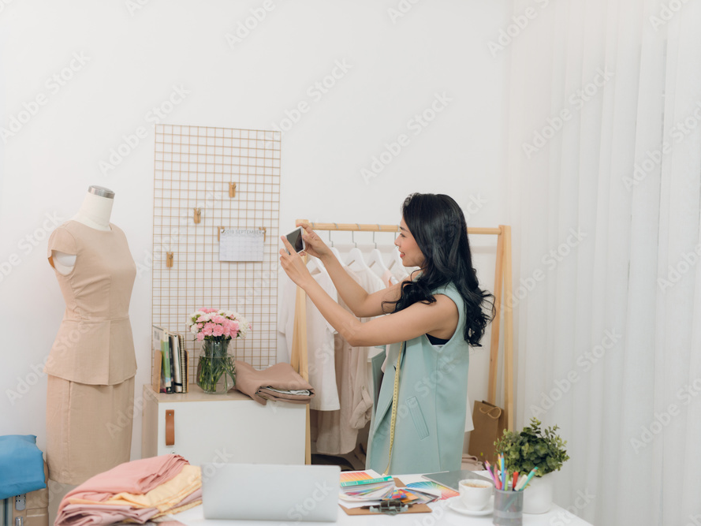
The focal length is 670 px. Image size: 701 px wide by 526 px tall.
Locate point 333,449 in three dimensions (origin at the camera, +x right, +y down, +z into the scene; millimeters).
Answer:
(-79, 892, 3217)

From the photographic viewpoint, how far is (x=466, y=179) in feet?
12.4

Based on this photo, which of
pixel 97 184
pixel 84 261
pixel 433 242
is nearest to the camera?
pixel 433 242

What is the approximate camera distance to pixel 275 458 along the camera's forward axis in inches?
116

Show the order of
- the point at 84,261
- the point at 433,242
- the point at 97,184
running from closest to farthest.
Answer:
1. the point at 433,242
2. the point at 84,261
3. the point at 97,184

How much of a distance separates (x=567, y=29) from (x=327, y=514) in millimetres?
2633

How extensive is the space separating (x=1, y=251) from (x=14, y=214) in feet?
0.58

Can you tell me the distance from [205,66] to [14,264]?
1.31m

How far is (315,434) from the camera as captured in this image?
336 centimetres

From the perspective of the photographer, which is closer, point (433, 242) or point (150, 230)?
point (433, 242)

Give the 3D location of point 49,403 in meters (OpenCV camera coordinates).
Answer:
(-1.23, 0.57, 2.74)

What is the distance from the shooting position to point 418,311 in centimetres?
210

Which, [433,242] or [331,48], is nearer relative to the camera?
[433,242]

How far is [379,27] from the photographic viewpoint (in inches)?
143

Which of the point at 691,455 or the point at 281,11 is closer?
the point at 691,455

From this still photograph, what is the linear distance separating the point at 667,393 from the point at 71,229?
2385mm

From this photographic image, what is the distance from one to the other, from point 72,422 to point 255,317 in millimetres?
1062

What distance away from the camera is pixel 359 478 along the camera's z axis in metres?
1.78

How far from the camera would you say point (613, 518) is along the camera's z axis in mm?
2754

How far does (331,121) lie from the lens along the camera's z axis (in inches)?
140

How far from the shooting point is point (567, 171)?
124 inches

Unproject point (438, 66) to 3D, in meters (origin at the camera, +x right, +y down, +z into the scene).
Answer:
(0.49, -1.09, 3.73)

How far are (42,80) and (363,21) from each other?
164 centimetres
